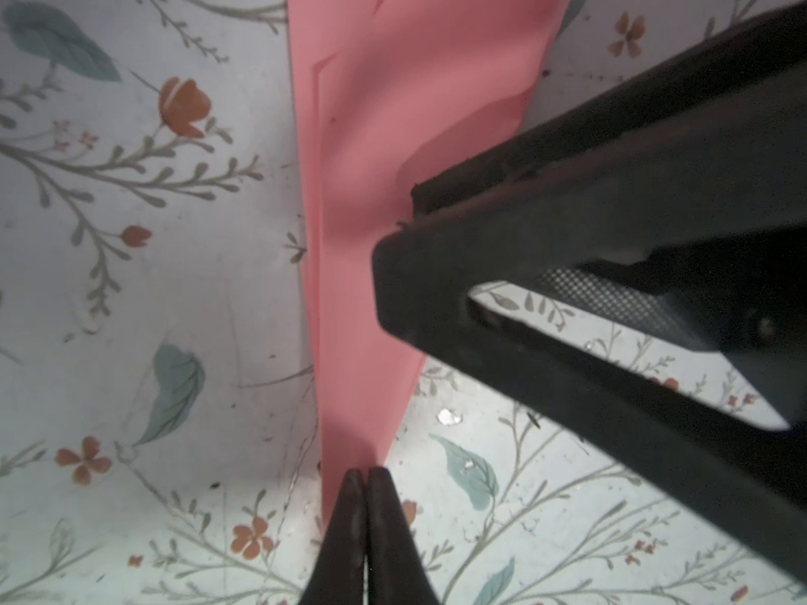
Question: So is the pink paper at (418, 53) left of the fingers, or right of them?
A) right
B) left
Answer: A) right

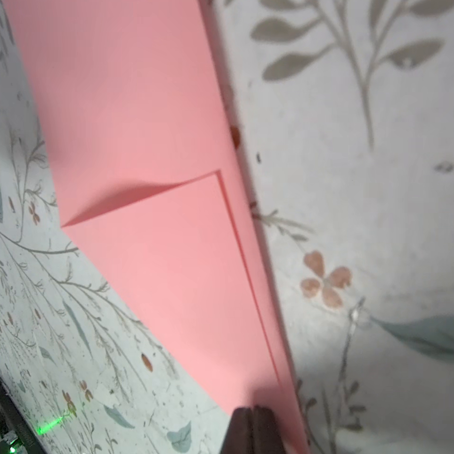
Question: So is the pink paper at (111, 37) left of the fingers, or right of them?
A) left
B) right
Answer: A) left

